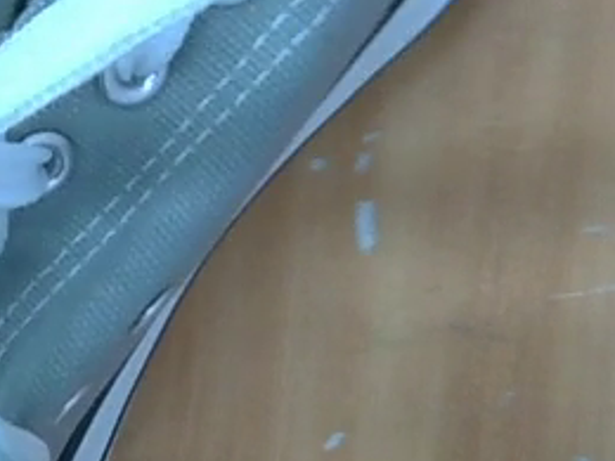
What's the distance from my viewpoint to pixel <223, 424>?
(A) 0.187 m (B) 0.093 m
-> A
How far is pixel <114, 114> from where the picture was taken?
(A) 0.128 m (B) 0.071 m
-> A
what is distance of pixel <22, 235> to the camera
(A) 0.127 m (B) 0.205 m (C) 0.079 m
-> A
